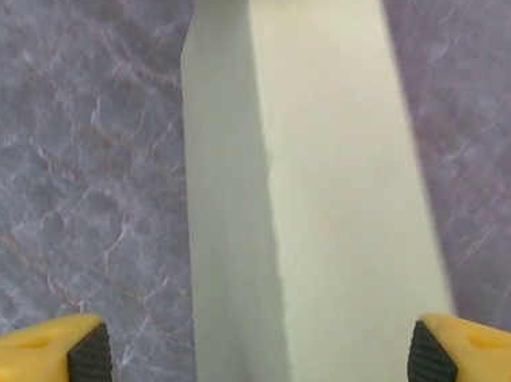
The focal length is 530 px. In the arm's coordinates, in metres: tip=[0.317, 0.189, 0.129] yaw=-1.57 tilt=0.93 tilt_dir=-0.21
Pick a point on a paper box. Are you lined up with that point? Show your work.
Paper box: at (320, 226)
Spot straight below the gripper: (176, 366)
Gap right in the image ≈ 0.018 m
Gap up in the image ≈ 0.026 m
Image right, in the arm's axes = (cos(yaw), sin(yaw)) = (cos(-1.57), sin(-1.57)) = (0.001, -1.000)
Image up, in the arm's axes = (-sin(yaw), cos(yaw)) = (1.000, 0.001)
Move = gap right × image right + gap up × image up = 0.018 × (0.001, -1.000) + 0.026 × (1.000, 0.001) = (0.026, -0.018) m
Goal = tip + move = (0.317, 0.189) + (0.026, -0.018) = (0.343, 0.171) m
Distance to move = √(0.026² + (-0.018)²) = 0.032 m
Lined up (within 0.02 m)? 0.032 ≥ 0.02, so no
